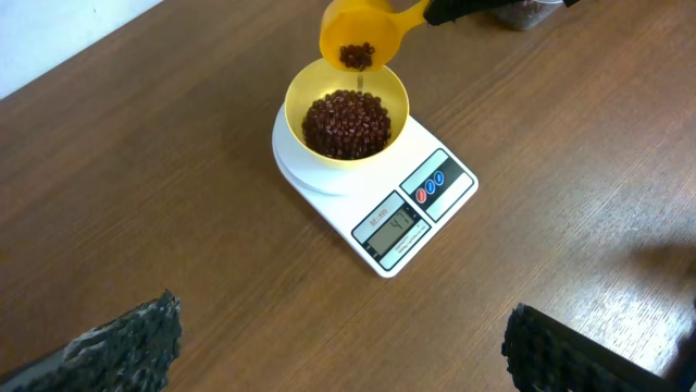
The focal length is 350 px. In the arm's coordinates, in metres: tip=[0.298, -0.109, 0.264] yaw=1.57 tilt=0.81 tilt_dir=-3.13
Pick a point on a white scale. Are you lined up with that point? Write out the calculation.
White scale: at (387, 201)
Where the gripper would land if lowered vertically: (351, 326)
Gap right in the picture ≈ 0.039 m
Gap up in the picture ≈ 0.124 m
Picture right, in the arm's axes = (cos(yaw), sin(yaw)) = (cos(1.57), sin(1.57)) = (0.001, 1.000)
Picture up, in the arm's axes = (-sin(yaw), cos(yaw)) = (-1.000, 0.001)
Move = gap right × picture right + gap up × picture up = 0.039 × (0.001, 1.000) + 0.124 × (-1.000, 0.001) = (-0.124, 0.039) m
Goal = tip + move = (0.298, -0.109) + (-0.124, 0.039) = (0.174, -0.070) m
Length of the move = √((-0.124)² + 0.039²) = 0.130 m
Lined up (within 0.02 m)? 0.130 ≥ 0.02, so no
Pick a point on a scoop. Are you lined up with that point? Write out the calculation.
Scoop: at (359, 21)
Where the gripper would land if lowered vertically: (351, 326)
Gap right in the picture ≈ 0.007 m
Gap up in the picture ≈ 0.215 m
Picture right, in the arm's axes = (cos(yaw), sin(yaw)) = (cos(1.57), sin(1.57)) = (0.001, 1.000)
Picture up, in the arm's axes = (-sin(yaw), cos(yaw)) = (-1.000, 0.001)
Move = gap right × picture right + gap up × picture up = 0.007 × (0.001, 1.000) + 0.215 × (-1.000, 0.001) = (-0.215, 0.007) m
Goal = tip + move = (0.298, -0.109) + (-0.215, 0.007) = (0.083, -0.102) m
Length of the move = √((-0.215)² + 0.007²) = 0.215 m
Lined up (within 0.02 m)? 0.215 ≥ 0.02, so no
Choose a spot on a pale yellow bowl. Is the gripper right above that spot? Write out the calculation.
Pale yellow bowl: at (320, 80)
Where the gripper would land if lowered vertically: (351, 326)
Gap right in the picture ≈ -0.032 m
Gap up in the picture ≈ 0.244 m
Picture right, in the arm's axes = (cos(yaw), sin(yaw)) = (cos(1.57), sin(1.57)) = (0.001, 1.000)
Picture up, in the arm's axes = (-sin(yaw), cos(yaw)) = (-1.000, 0.001)
Move = gap right × picture right + gap up × picture up = -0.032 × (0.001, 1.000) + 0.244 × (-1.000, 0.001) = (-0.244, -0.032) m
Goal = tip + move = (0.298, -0.109) + (-0.244, -0.032) = (0.054, -0.141) m
Length of the move = √((-0.244)² + (-0.032)²) = 0.246 m
Lined up (within 0.02 m)? 0.246 ≥ 0.02, so no
